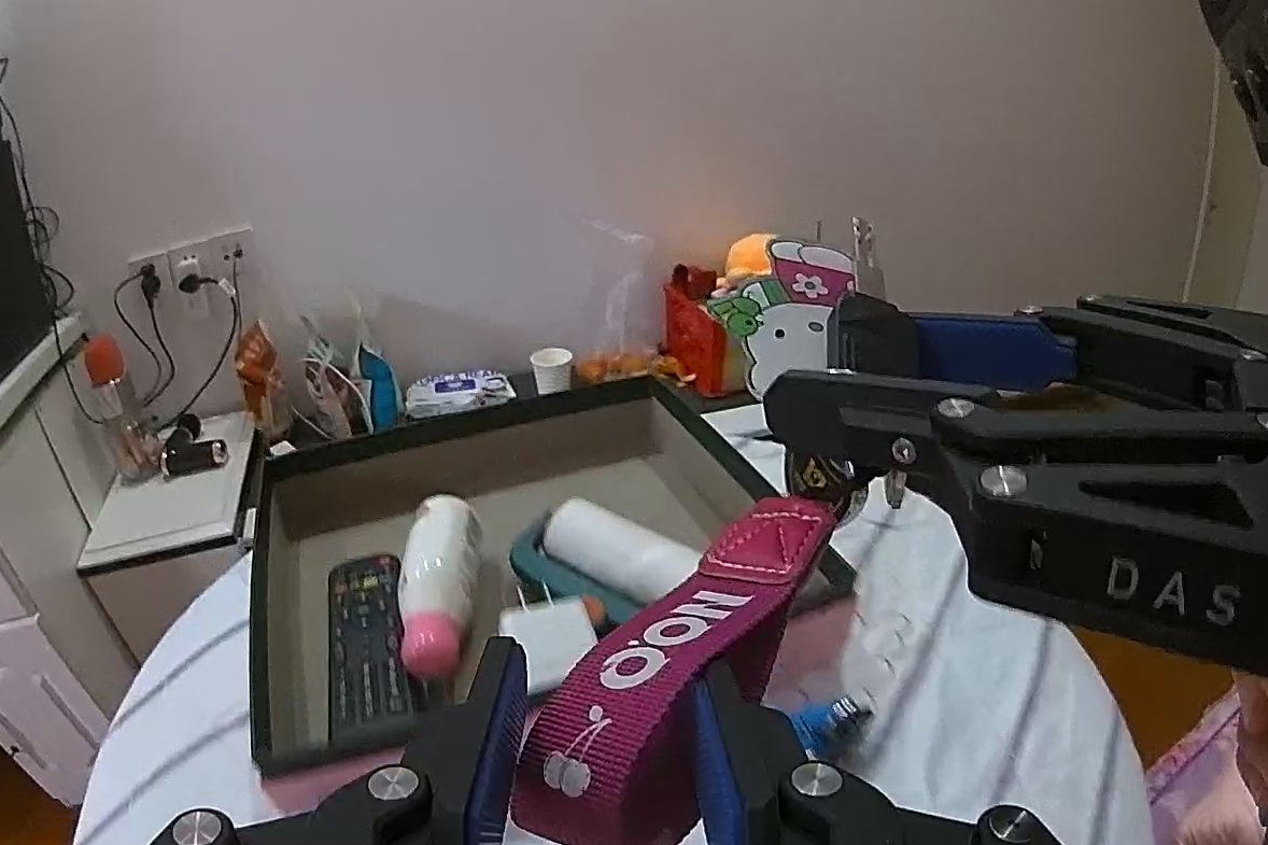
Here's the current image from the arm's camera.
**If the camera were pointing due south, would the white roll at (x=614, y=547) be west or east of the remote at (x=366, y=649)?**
west

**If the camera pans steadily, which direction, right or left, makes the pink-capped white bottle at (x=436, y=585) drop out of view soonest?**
right

